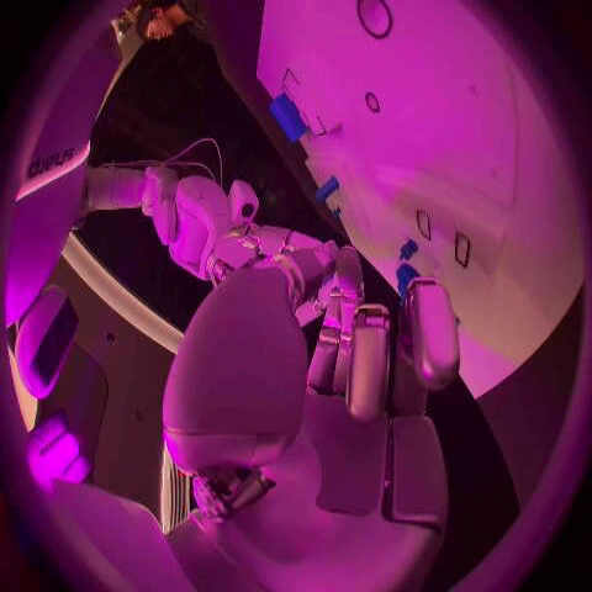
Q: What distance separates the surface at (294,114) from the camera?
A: about 19.2 centimeters
